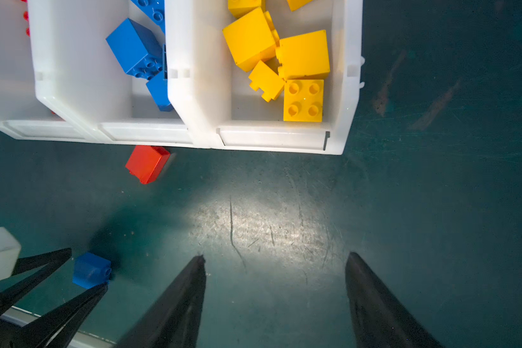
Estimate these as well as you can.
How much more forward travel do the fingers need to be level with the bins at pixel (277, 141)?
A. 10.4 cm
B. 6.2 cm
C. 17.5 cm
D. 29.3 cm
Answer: A.
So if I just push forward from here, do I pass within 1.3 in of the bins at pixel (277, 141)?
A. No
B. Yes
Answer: B.
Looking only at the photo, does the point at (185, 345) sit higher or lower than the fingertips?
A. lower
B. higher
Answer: A.
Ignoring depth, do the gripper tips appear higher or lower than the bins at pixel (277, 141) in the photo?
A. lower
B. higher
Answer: A.
